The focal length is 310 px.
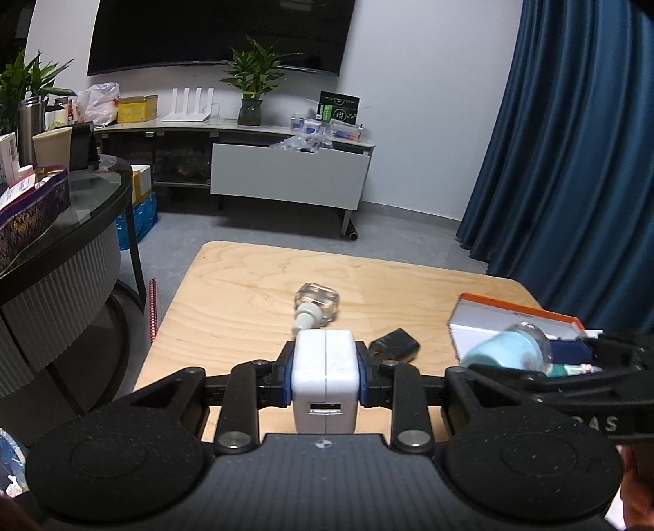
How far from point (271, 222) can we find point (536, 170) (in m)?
1.274

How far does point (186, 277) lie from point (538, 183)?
4.675 ft

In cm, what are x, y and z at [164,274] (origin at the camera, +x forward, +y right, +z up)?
(94.4, -55.7, 2.5)

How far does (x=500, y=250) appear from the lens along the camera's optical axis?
131.3 cm

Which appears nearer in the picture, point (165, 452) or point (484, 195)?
point (165, 452)

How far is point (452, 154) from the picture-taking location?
154.1cm

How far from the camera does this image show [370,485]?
47 millimetres

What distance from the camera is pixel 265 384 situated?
4.00 inches

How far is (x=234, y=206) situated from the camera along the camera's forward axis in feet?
4.853

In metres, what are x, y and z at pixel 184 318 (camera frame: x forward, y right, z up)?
(0.296, -0.150, -0.038)

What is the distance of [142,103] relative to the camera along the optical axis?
1.055 metres

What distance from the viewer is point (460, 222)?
1.814 meters

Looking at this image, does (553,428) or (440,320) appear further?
(440,320)

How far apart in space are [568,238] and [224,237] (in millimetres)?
1460

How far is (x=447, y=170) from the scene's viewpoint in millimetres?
1605

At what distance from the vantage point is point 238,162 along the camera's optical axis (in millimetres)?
1055

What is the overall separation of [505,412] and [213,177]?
3.954 feet

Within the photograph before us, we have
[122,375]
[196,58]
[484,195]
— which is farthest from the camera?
[484,195]

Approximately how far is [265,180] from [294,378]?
1110 millimetres

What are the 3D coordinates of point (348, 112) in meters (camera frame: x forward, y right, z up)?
(1.303, 0.107, 0.822)

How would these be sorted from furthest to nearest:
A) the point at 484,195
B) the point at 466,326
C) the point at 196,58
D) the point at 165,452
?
the point at 484,195 → the point at 196,58 → the point at 466,326 → the point at 165,452

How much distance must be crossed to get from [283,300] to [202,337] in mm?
108

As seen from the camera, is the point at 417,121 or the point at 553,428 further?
the point at 417,121
